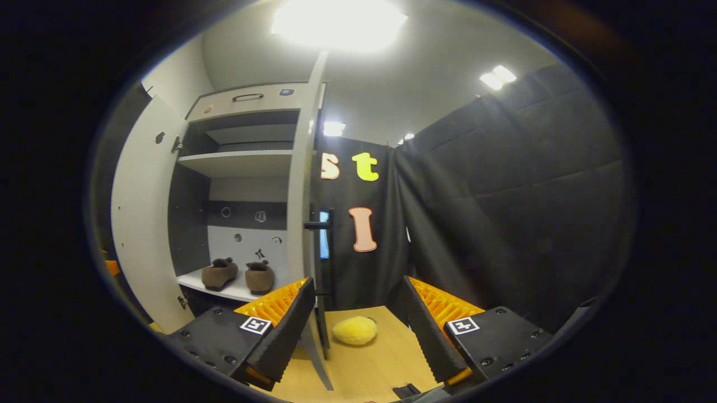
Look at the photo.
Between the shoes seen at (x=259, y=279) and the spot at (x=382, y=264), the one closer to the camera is the shoes seen at (x=259, y=279).
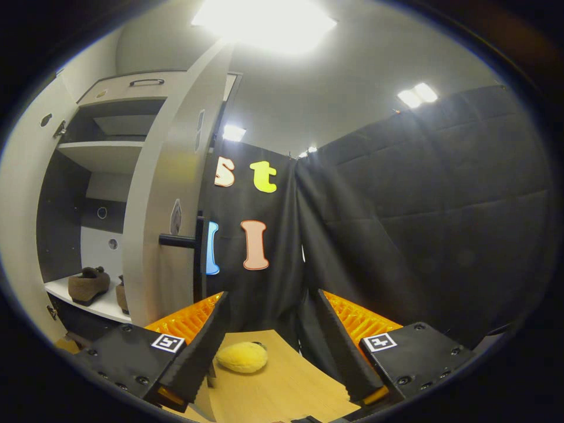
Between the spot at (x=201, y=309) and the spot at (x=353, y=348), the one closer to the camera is the spot at (x=353, y=348).
